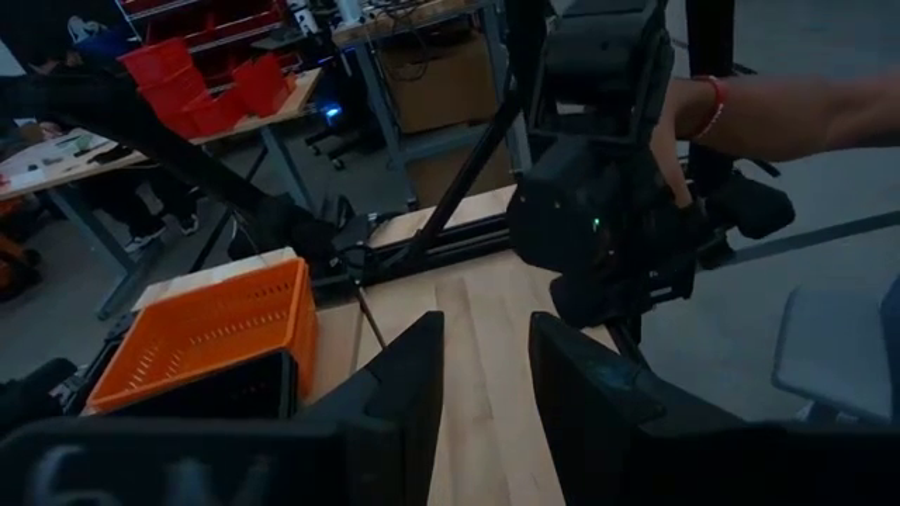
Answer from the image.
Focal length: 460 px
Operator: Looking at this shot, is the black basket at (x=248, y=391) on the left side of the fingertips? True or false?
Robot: True.
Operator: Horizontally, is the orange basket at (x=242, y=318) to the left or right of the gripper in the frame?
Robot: Left.
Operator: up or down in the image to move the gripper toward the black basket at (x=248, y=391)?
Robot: Down.
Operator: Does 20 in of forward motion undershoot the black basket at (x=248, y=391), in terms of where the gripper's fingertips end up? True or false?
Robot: False.
